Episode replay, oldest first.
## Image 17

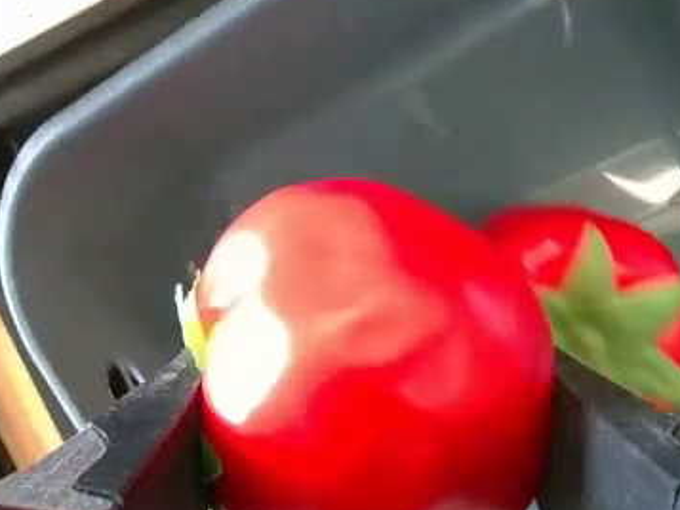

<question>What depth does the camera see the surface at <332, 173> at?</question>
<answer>0.202 m</answer>
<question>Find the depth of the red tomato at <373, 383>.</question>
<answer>0.073 m</answer>
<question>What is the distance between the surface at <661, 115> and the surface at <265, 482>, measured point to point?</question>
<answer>0.175 m</answer>
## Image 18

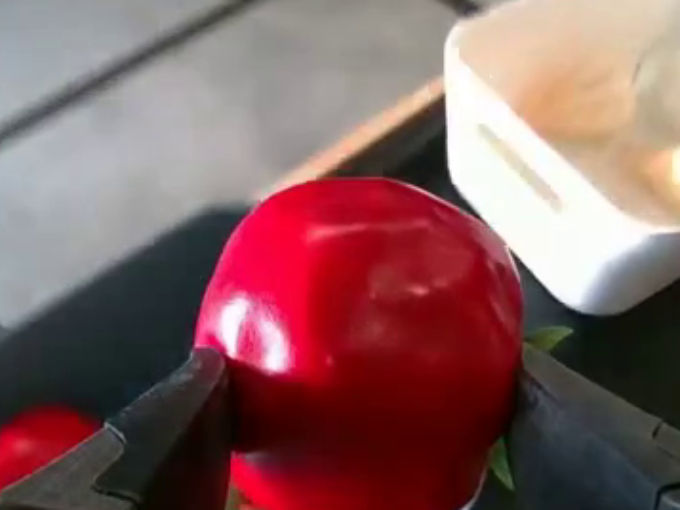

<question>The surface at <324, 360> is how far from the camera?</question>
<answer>0.091 m</answer>
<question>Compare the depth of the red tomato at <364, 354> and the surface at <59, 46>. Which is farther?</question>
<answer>the surface at <59, 46></answer>
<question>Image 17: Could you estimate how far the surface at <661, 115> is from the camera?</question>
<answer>0.194 m</answer>
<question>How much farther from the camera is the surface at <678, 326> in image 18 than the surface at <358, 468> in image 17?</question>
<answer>0.218 m</answer>
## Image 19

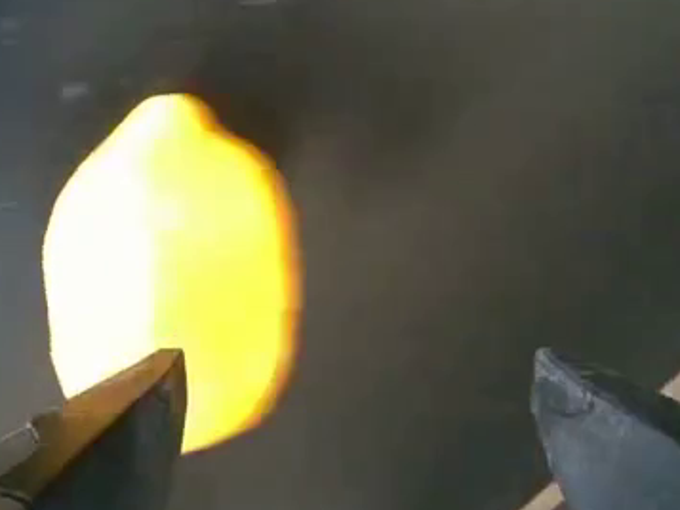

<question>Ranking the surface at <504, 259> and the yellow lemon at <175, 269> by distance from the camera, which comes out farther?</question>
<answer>the surface at <504, 259></answer>
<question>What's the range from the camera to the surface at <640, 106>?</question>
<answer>0.168 m</answer>
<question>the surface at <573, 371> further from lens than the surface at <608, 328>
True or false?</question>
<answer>false</answer>
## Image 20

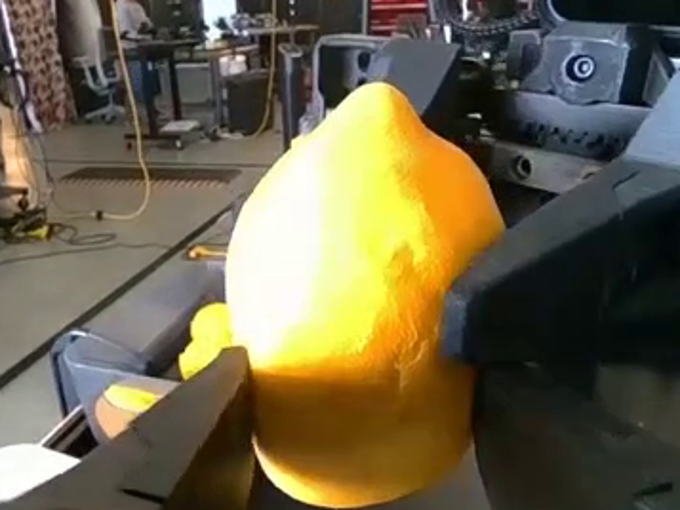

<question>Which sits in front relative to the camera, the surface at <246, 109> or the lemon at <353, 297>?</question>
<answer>the lemon at <353, 297></answer>
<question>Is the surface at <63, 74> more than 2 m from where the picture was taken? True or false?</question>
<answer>true</answer>
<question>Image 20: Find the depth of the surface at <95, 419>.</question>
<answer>0.430 m</answer>
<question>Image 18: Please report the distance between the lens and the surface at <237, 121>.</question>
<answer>1.631 m</answer>
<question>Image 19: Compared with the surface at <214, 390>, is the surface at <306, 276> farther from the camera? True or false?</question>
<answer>true</answer>
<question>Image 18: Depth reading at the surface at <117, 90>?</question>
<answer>1.718 m</answer>
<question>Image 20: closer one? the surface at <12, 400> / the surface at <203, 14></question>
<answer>the surface at <12, 400></answer>
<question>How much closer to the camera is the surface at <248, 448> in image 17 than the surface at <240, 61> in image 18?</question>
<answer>1.686 m</answer>
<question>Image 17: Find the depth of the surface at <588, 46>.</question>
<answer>0.193 m</answer>
